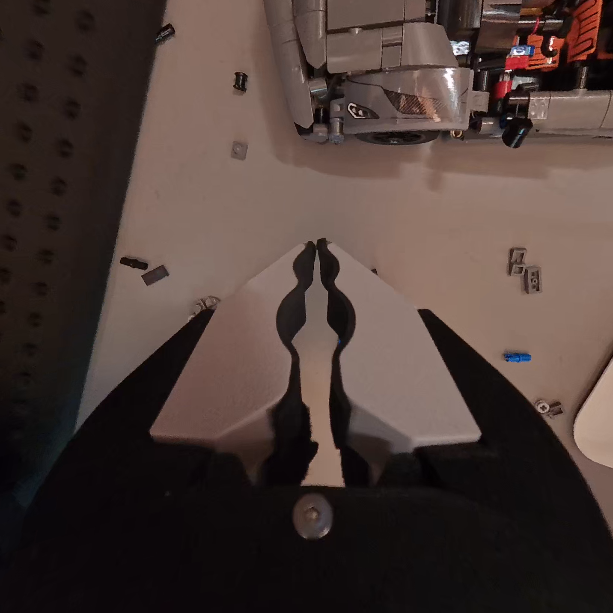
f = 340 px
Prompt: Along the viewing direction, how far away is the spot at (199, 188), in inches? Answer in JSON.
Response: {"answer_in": 8.2}

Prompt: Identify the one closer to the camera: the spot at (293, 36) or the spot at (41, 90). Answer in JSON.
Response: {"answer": "spot at (293, 36)"}

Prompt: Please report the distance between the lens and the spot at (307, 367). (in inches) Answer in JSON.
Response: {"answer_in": 9.5}

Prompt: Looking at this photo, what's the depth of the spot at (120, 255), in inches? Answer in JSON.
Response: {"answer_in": 8.9}

